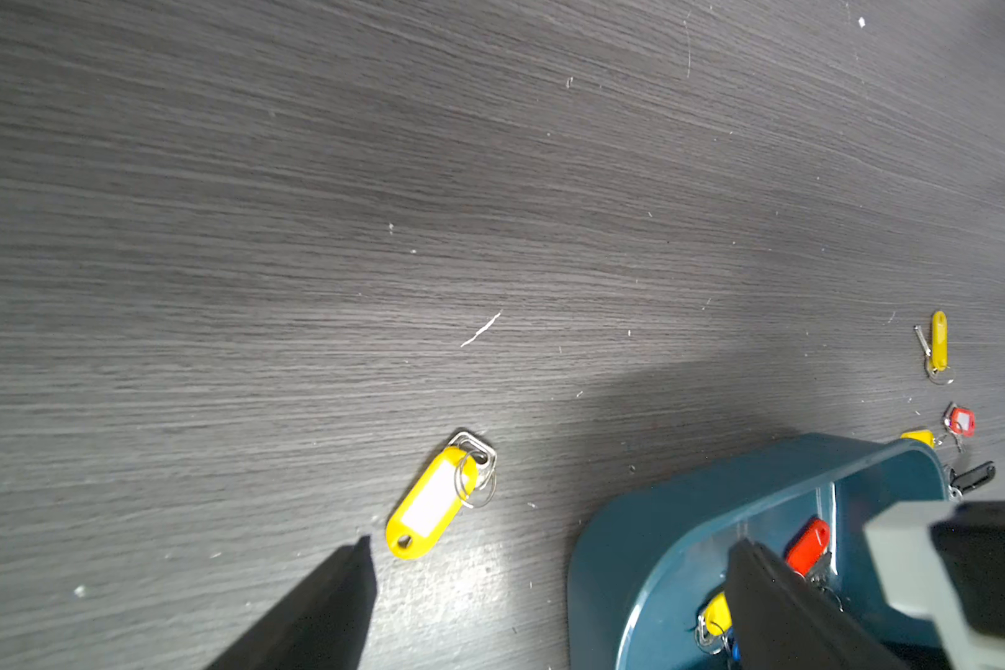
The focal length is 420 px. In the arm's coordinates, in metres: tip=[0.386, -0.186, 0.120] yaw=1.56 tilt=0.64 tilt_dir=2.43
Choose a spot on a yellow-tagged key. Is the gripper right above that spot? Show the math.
Yellow-tagged key: pixel (433, 502)
Where the gripper would land: (444, 460)
Gap right in the image: about -0.005 m
Gap up in the image: about -0.017 m
Image right, in the arm's axes = (cos(yaw), sin(yaw)) = (cos(1.56), sin(1.56)) = (0.011, 1.000)
Image up, in the arm's axes = (-sin(yaw), cos(yaw)) = (-1.000, 0.011)
Move = gap right * image right + gap up * image up = -0.005 * (0.011, 1.000) + (-0.017) * (-1.000, 0.011) = (0.017, -0.005) m
Target = tip + move = (0.386, -0.186) + (0.017, -0.005) = (0.403, -0.191) m
Distance to move = sqrt(0.017^2 + (-0.005)^2) = 0.018 m
Lined up (within 0.02 m)? 0.018 < 0.02, so yes
